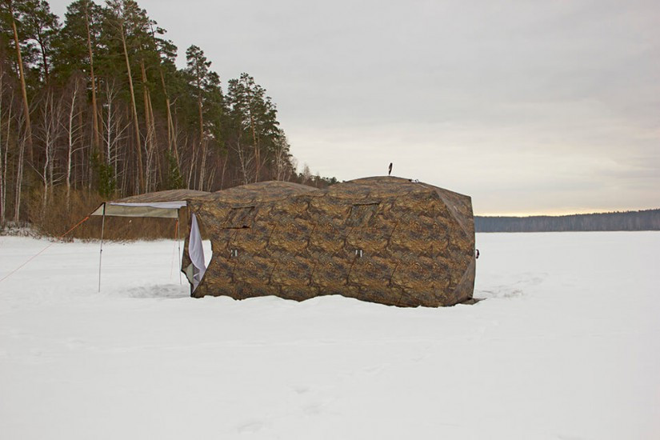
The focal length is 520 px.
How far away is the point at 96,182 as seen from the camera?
30.7 m

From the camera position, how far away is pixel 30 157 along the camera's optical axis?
27703mm

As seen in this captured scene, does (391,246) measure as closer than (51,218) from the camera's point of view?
Yes

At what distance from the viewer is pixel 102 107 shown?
33469 millimetres

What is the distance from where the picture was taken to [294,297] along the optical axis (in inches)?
363

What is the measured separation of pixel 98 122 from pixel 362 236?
2955 cm

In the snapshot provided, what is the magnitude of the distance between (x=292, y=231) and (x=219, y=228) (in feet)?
4.94

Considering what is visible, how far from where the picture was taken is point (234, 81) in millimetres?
46625

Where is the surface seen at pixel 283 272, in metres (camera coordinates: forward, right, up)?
(9.29, -0.83, -0.94)

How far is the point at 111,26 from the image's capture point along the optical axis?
98.3 feet

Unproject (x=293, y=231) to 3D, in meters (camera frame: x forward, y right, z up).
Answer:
(9.26, -0.66, -0.21)

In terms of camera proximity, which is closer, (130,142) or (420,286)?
(420,286)

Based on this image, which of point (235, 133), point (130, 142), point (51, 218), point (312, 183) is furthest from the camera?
point (312, 183)

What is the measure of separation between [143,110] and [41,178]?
923 cm

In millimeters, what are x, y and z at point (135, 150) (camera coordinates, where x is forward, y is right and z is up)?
(36281, -13659, 4862)

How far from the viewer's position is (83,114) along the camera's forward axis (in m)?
34.6

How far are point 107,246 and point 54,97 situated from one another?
14.1m

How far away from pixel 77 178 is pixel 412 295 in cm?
3240

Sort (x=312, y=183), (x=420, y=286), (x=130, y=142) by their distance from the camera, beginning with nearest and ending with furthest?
(x=420, y=286), (x=130, y=142), (x=312, y=183)

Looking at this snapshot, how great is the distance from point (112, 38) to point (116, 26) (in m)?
0.93

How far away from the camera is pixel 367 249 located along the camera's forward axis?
28.9 feet

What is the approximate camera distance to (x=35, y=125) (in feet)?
98.7

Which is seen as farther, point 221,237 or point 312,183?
point 312,183
